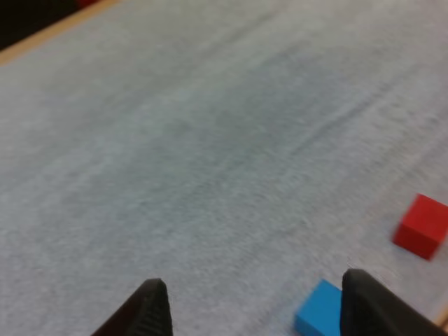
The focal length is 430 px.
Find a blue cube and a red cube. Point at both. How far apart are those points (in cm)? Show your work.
Blue cube: pixel (320, 309), depth ≈ 34.9 cm
Red cube: pixel (421, 227), depth ≈ 38.6 cm
Gap in the image plane ≈ 11.7 cm
Depth gap = 38.6 − 34.9 = 3.7 cm
Distance = √(gap in the image plane² + depth gap²) = √(11.7² + 3.7²) = 12.3 cm
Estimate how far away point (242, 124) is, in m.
0.536
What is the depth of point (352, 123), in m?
0.520
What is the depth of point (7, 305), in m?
0.422
